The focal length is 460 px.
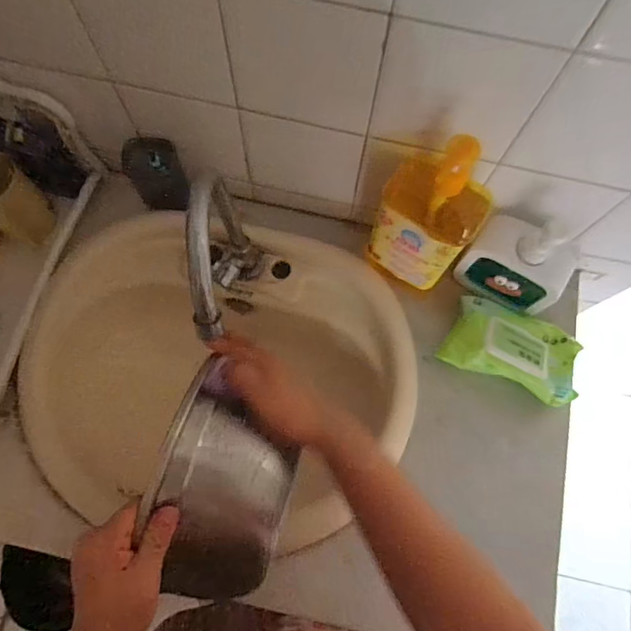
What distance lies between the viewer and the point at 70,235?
640mm

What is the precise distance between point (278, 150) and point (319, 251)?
0.149 metres

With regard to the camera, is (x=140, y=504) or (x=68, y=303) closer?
(x=140, y=504)

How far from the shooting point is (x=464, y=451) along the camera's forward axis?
65.1 centimetres

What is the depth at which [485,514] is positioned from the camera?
62.5cm

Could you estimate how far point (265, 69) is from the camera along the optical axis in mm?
583

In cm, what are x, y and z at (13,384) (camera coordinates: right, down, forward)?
(-39.2, 8.9, 59.6)

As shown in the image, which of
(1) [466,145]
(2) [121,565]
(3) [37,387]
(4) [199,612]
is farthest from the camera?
(4) [199,612]

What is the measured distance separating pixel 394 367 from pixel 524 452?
0.209 metres

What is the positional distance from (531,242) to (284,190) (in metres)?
0.333

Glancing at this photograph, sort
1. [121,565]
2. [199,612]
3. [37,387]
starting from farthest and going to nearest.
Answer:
[199,612], [37,387], [121,565]

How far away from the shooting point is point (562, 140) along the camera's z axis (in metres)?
0.487

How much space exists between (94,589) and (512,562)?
1.678ft

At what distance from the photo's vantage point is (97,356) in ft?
2.046

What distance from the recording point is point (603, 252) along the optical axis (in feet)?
2.137

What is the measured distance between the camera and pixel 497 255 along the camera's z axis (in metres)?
0.574

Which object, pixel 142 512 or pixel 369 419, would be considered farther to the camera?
pixel 369 419

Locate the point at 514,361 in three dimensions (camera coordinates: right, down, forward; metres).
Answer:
(0.251, 0.057, 0.578)

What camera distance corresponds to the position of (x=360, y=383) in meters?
0.625

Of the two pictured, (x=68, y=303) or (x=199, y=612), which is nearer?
(x=68, y=303)

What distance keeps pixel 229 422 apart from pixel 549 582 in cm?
47.4

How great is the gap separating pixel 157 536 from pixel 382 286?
16.17 inches

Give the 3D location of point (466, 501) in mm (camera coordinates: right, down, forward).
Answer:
(211, 260, 641)
